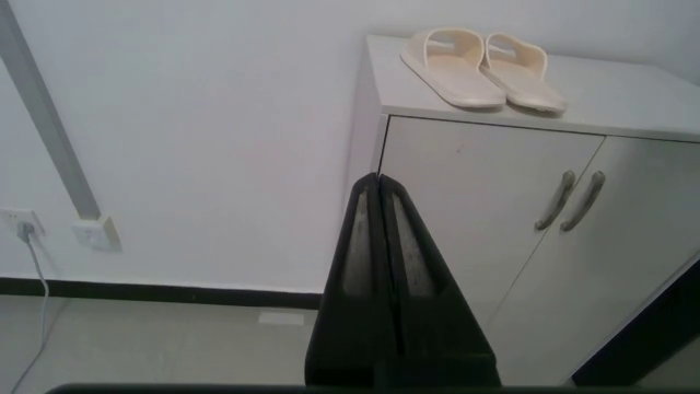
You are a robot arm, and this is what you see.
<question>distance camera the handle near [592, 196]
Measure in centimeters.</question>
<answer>48.2 centimeters</answer>
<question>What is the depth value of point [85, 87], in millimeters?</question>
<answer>682 millimeters</answer>
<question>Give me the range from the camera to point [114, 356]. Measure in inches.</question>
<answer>36.7 inches</answer>
